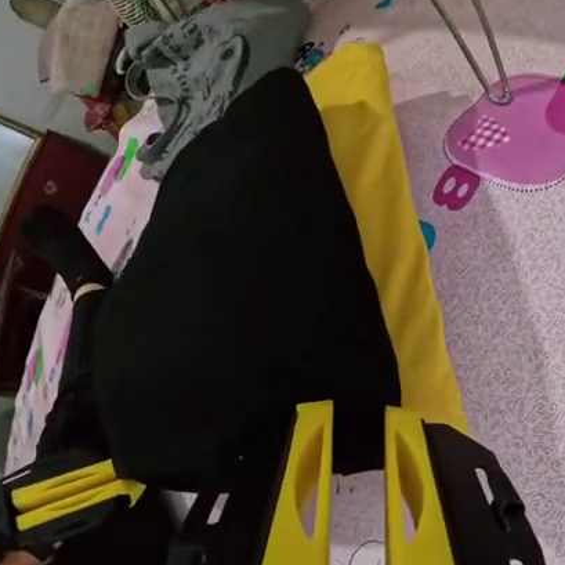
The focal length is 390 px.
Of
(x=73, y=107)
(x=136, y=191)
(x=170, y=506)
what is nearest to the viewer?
(x=170, y=506)

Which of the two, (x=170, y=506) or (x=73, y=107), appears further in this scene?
(x=73, y=107)

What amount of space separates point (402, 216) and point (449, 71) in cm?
29.4

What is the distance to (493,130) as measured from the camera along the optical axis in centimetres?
36.4

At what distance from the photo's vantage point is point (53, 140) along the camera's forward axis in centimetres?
347.0

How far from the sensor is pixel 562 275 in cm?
26.7

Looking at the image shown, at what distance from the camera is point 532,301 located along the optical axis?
0.908 feet

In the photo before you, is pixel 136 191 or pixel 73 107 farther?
pixel 73 107

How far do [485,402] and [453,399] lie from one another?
74mm

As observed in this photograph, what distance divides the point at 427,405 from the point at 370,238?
0.129 m

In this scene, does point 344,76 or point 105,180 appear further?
point 105,180

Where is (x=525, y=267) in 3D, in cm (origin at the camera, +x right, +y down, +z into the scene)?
(20.1, -2.4, 29.2)

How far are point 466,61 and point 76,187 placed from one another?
384.7 centimetres

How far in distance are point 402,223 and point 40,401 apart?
4.360 feet

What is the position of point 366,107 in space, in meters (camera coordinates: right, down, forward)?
(0.070, -0.165, 0.348)

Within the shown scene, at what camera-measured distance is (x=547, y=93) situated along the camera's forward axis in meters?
0.339

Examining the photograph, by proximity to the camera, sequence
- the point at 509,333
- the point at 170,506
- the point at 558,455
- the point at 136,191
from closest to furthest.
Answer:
the point at 558,455, the point at 509,333, the point at 170,506, the point at 136,191

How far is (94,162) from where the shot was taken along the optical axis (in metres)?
3.693

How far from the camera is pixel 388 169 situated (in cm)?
31.6

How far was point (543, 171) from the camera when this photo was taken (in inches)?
12.20

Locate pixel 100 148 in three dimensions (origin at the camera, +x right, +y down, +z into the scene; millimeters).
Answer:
(-1900, -1474, 3911)

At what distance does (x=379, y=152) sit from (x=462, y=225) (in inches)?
4.18

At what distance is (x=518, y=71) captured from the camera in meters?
0.375
